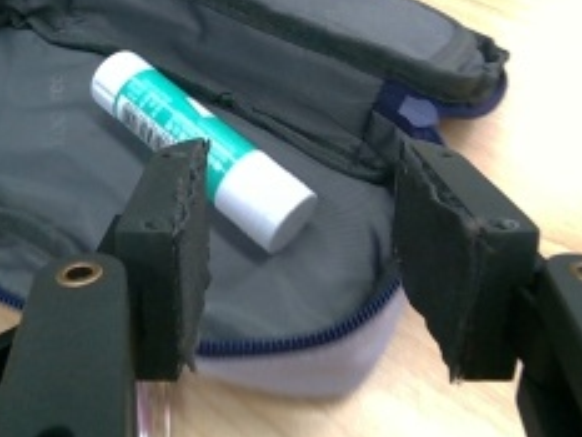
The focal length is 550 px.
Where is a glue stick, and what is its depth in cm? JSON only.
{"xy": [258, 193], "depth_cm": 17.8}
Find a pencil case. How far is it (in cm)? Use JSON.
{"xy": [320, 61], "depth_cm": 20.1}
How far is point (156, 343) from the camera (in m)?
0.074
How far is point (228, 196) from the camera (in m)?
0.182
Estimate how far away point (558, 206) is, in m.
0.214
